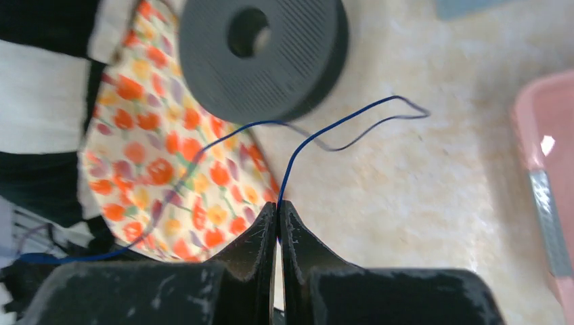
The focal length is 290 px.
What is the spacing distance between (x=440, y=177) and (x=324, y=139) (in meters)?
0.14

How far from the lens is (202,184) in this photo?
422mm

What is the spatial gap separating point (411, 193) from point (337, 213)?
0.293 ft

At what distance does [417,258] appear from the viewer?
32.9cm

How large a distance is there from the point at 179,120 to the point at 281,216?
369 millimetres

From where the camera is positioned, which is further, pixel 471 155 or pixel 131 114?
pixel 131 114

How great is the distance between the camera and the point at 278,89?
0.31m

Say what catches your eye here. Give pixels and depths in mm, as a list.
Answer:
- floral cloth (162, 170): 435 mm

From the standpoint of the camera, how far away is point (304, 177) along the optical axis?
1.236ft

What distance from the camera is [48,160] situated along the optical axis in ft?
1.43

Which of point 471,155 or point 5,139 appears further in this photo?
point 5,139

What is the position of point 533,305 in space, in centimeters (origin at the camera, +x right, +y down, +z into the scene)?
(24.5, 14.1, 28.9)

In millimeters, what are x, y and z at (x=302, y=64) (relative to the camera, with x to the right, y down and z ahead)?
(15, -101, 297)

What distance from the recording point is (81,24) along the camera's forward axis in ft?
1.29

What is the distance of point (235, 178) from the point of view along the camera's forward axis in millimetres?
392

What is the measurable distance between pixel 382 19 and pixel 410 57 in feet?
0.18

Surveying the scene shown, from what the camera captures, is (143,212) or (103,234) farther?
(103,234)

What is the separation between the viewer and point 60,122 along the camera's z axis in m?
0.42
